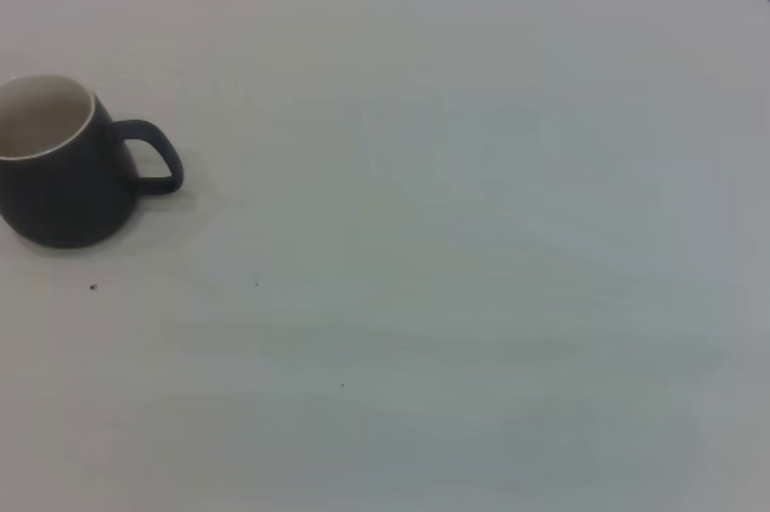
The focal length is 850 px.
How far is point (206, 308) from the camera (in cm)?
56.8
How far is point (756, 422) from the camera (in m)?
0.523
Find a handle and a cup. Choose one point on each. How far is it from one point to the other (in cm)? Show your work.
Handle: pixel (130, 130), depth ≈ 56.3 cm
Cup: pixel (73, 186), depth ≈ 54.5 cm
Gap in the image plane ≈ 4.9 cm
Depth gap = 56.3 - 54.5 = 1.8 cm
Distance = √(gap in the image plane² + depth gap²) = √(4.9² + 1.8²) = 5.2 cm
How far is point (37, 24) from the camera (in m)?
0.720
